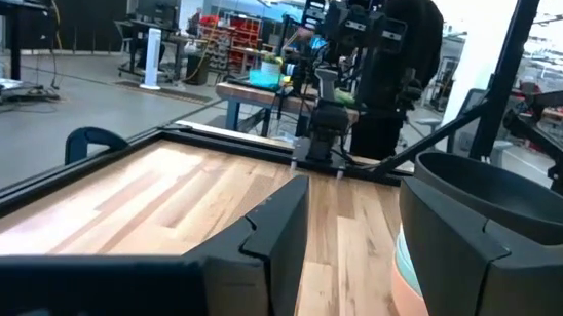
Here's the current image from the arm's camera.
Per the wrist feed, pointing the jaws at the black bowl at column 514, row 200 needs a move down.
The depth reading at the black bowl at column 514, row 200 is 35.3 cm.
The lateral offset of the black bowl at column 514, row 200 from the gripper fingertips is 18.6 cm to the right.
